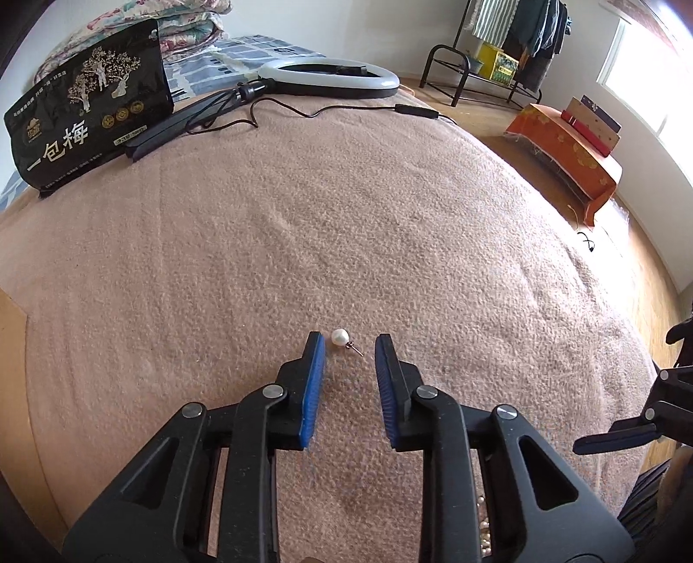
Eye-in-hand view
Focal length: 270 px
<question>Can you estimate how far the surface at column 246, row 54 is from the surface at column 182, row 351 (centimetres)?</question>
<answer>84.6</answer>
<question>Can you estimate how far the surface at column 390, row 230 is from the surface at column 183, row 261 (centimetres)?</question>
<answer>14.4</answer>
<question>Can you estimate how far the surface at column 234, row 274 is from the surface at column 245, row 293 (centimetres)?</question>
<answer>1.5</answer>
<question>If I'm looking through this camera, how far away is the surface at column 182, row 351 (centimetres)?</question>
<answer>12.1</answer>
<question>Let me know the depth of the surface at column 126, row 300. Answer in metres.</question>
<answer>0.127</answer>
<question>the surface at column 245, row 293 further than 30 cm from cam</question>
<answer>No</answer>
